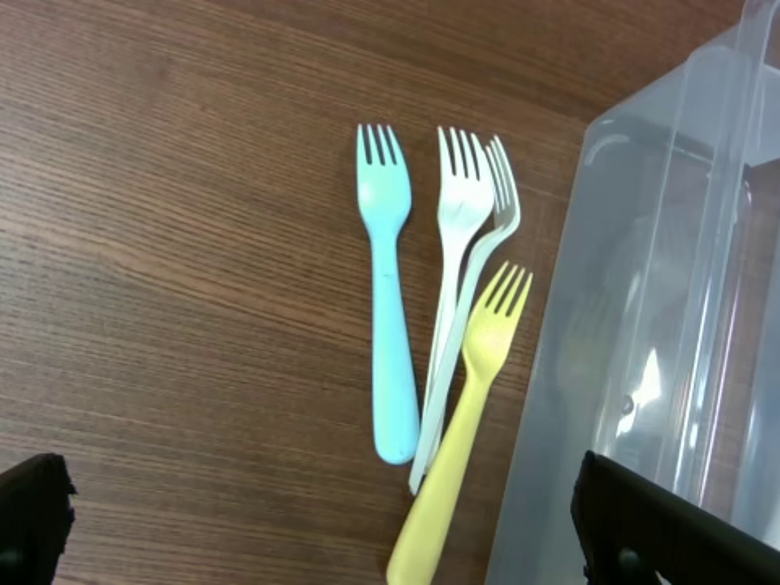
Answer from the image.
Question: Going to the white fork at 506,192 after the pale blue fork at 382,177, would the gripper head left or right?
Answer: right

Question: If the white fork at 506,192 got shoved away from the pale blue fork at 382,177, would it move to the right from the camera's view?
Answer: yes

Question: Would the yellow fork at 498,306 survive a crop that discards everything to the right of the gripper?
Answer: no

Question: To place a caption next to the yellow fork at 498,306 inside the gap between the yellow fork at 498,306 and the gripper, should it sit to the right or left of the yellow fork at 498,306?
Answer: left

